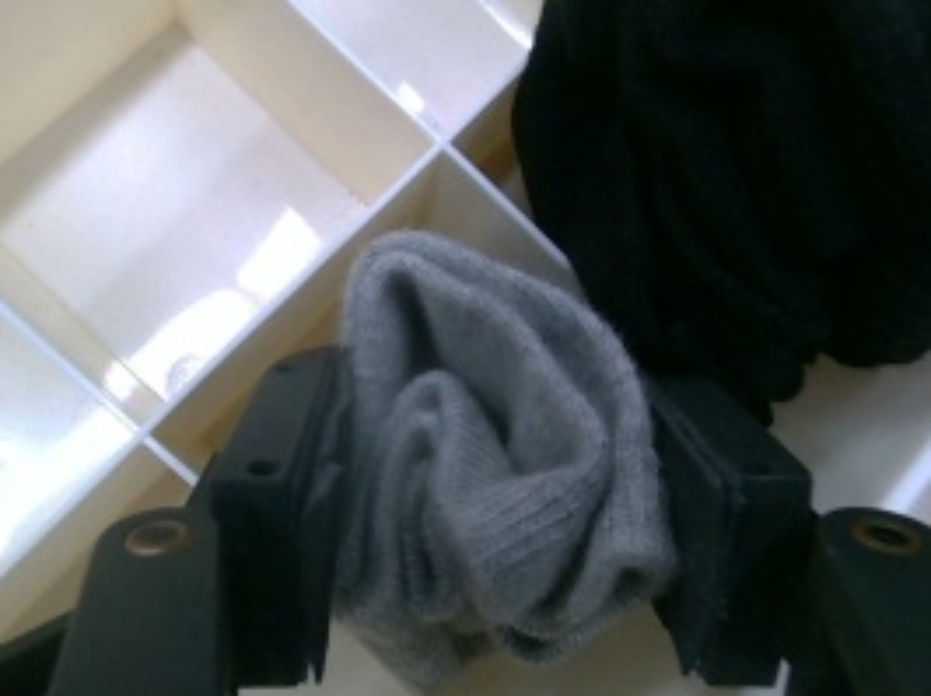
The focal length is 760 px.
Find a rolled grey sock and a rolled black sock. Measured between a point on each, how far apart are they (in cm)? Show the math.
Rolled grey sock: pixel (488, 449), depth ~ 8.0 cm
Rolled black sock: pixel (785, 152), depth ~ 7.8 cm
Offset across the image ~ 4.3 cm
Depth offset = 8.0 - 7.8 = 0.2 cm
Total distance = sqrt(offset across the image**2 + depth offset**2) = sqrt(4.3**2 + 0.2**2) = 4.3 cm
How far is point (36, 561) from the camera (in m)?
0.102
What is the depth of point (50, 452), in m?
0.140
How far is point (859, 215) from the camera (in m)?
0.078
